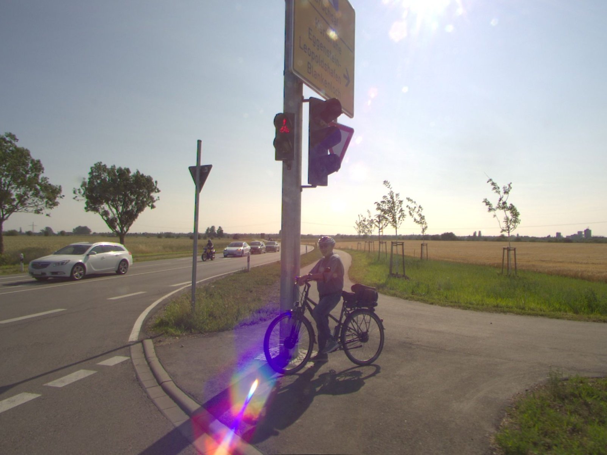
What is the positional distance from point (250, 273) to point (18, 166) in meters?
20.8

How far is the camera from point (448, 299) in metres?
11.9

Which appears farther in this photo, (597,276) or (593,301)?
(597,276)

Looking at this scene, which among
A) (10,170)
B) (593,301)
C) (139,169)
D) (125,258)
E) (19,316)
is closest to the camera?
(19,316)

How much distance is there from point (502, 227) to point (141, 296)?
20.5 meters

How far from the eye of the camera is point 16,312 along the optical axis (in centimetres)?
815

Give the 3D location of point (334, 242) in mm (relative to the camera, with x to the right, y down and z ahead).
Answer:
(404, 184, 4752)

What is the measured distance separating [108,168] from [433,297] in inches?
1491

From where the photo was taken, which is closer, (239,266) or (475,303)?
(475,303)

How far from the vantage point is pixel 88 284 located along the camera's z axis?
13.4 metres

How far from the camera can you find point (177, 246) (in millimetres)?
57168

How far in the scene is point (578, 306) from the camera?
9.92 metres

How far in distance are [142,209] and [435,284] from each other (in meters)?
35.5

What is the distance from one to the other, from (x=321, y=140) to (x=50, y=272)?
1457 cm

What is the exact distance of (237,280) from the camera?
49.3 ft

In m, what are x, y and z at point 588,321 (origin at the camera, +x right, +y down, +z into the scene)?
(6.98, 2.22, 8.94)

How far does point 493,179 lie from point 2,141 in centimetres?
3290

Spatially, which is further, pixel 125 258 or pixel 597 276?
pixel 597 276

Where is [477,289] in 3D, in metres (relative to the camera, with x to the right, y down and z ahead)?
(6.92, 2.38, 14.63)

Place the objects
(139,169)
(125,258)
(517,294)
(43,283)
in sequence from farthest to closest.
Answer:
(139,169) → (125,258) → (43,283) → (517,294)

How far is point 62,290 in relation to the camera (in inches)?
470

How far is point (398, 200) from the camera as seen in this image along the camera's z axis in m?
19.7

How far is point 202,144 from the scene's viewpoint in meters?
7.18
